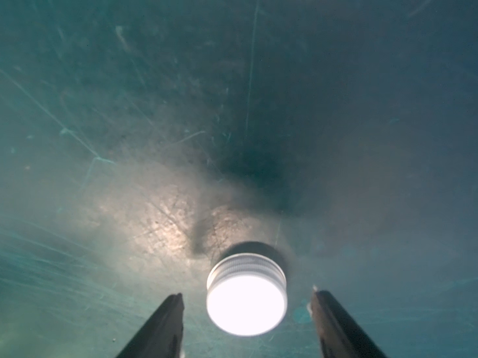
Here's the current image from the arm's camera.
true width of the loose white cap:
0.037 m
